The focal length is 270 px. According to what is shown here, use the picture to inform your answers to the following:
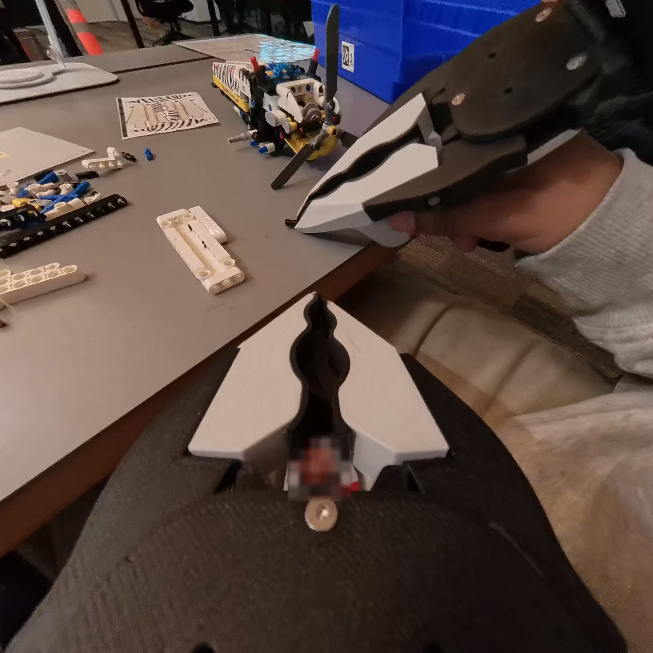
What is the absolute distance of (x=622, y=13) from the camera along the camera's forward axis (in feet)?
0.297

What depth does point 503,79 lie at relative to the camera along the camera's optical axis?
11.8 centimetres

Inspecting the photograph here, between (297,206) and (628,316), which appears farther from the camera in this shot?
(297,206)

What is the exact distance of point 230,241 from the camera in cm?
19.3

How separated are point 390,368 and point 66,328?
0.557ft

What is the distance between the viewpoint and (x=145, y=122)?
1.062ft

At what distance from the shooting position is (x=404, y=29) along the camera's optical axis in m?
0.308

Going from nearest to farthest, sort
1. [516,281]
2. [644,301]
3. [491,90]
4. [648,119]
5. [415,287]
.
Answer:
[491,90] → [644,301] → [415,287] → [648,119] → [516,281]

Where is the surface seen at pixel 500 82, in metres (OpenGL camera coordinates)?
(0.075, 0.105, -0.118)

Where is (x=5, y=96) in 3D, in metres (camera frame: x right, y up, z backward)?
(-0.422, 0.302, -0.360)

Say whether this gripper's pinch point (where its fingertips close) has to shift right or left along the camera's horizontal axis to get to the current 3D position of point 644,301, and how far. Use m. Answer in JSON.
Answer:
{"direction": "right", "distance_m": 0.168}

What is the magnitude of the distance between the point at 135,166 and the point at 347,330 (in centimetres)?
28.6

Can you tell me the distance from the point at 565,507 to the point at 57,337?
0.842 ft

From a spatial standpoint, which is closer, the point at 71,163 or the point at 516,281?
the point at 71,163

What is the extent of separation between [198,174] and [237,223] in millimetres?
91

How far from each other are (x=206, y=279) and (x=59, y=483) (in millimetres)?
111

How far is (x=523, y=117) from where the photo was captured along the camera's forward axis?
10.6 centimetres

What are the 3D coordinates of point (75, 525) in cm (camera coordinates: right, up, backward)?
(-10.9, -8.7, -11.9)

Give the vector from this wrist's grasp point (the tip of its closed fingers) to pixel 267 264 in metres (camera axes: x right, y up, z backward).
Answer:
(-0.039, 0.026, -0.027)

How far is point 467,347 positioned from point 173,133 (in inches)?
14.92

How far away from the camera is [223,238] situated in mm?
187

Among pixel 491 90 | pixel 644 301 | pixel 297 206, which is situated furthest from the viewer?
pixel 297 206

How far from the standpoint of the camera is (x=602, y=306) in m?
0.159

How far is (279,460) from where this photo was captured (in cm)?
7.0

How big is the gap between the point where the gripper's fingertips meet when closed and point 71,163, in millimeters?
298

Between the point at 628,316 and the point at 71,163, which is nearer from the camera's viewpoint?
the point at 628,316

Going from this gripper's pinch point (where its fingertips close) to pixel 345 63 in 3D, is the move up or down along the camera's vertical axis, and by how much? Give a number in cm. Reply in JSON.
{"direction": "up", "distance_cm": 40.0}
